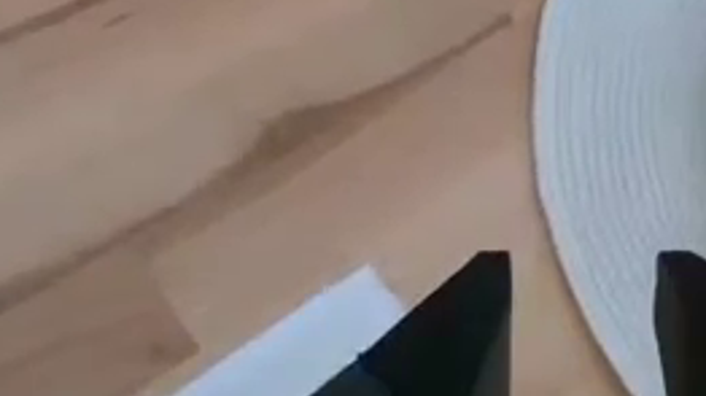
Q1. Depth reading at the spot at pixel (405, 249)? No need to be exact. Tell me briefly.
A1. I'd say 323 mm.

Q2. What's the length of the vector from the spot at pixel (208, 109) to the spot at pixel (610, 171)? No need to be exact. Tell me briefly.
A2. About 158 mm, straight-line.

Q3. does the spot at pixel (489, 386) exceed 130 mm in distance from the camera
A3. No

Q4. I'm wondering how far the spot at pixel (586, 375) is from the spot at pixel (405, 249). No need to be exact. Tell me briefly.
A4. Roughly 82 mm in a straight line.

